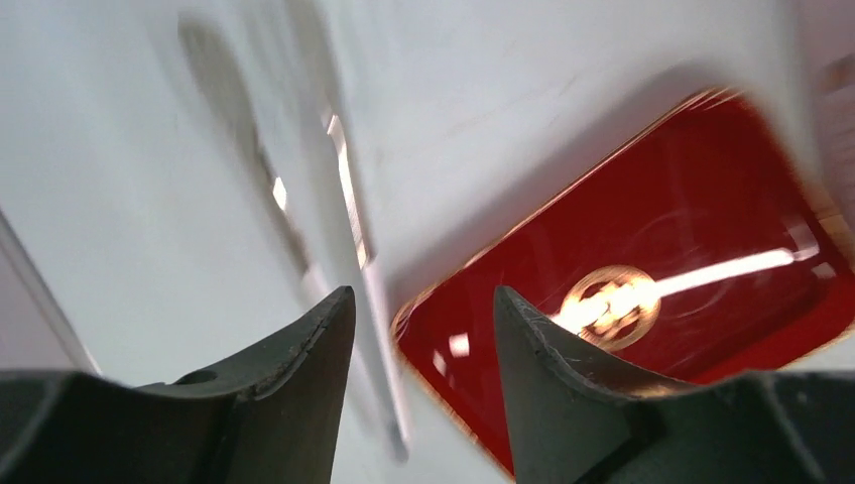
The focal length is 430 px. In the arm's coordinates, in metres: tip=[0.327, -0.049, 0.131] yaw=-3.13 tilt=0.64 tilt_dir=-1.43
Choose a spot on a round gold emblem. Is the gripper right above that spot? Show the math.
Round gold emblem: at (610, 308)
Going straight down, the gripper lands at: (444, 224)
Error right in the picture ≈ 0.104 m
Error up in the picture ≈ -0.051 m
Picture right, in the arm's axes = (cos(yaw), sin(yaw)) = (cos(-3.13), sin(-3.13)) = (-1.000, -0.012)
Picture up, in the arm's axes = (-sin(yaw), cos(yaw)) = (0.012, -1.000)
Move = error right × picture right + error up × picture up = 0.104 × (-1.000, -0.012) + (-0.051) × (0.012, -1.000) = (-0.105, 0.050) m
New position = tip + move = (0.327, -0.049) + (-0.105, 0.050) = (0.222, 0.001) m
Length of the move = √((-0.105)² + 0.050²) = 0.116 m
Lined up (within 0.02 m)? 0.116 ≥ 0.02, so no
